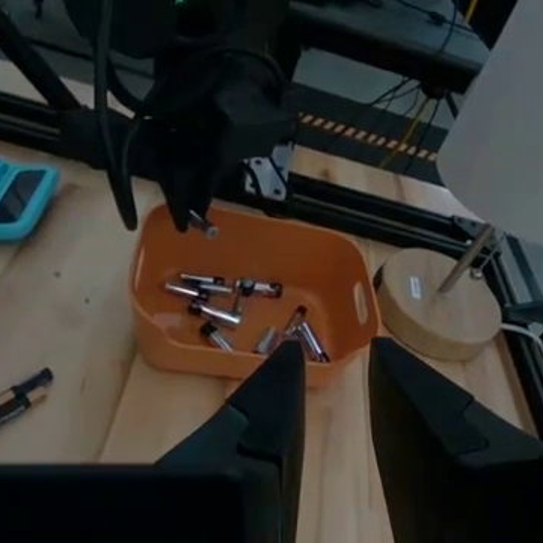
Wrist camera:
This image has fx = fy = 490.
Judging by the picture, is the small silvery-capped cylindrical battery at column 210, row 332 right of the gripper or left of it?
left
If the small silvery-capped cylindrical battery at column 210, row 332 were picked up and set down at the black-and-copper AA battery at column 23, row 401, which way would it have moved across the image: left or right?
left
